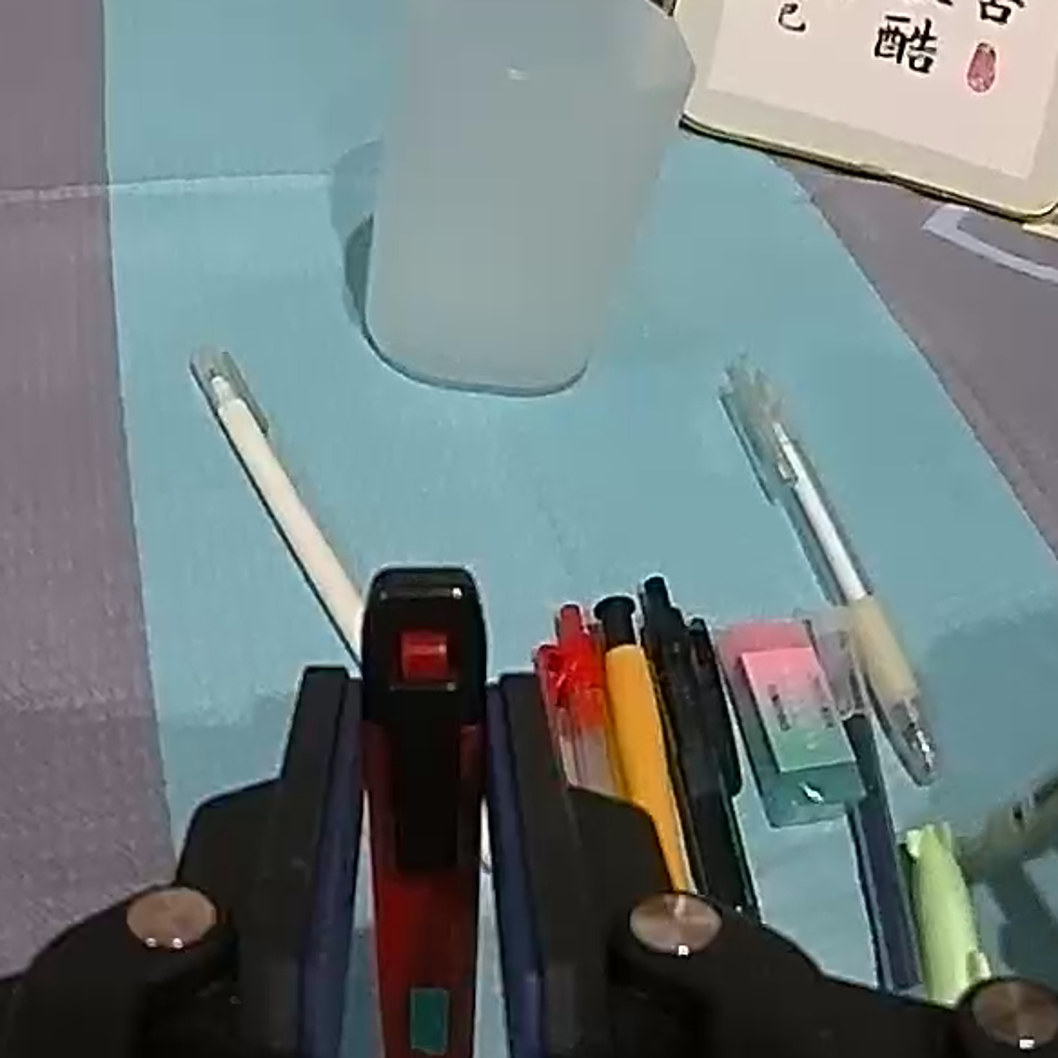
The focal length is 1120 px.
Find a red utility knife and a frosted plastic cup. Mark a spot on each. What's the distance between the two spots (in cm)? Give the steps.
Red utility knife: at (421, 873), depth ≈ 11.5 cm
Frosted plastic cup: at (519, 184), depth ≈ 24.8 cm
Offset across the image ≈ 10.5 cm
Depth offset = 24.8 - 11.5 = 13.3 cm
Distance = sqrt(offset across the image^2 + depth offset^2) = sqrt(10.5^2 + 13.3^2) = 16.9 cm
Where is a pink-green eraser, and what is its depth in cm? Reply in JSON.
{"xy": [790, 719], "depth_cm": 22.6}
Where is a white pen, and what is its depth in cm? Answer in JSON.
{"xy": [276, 505], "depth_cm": 25.3}
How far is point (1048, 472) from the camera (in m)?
0.314
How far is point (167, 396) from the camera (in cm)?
27.4
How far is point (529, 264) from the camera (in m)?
0.265
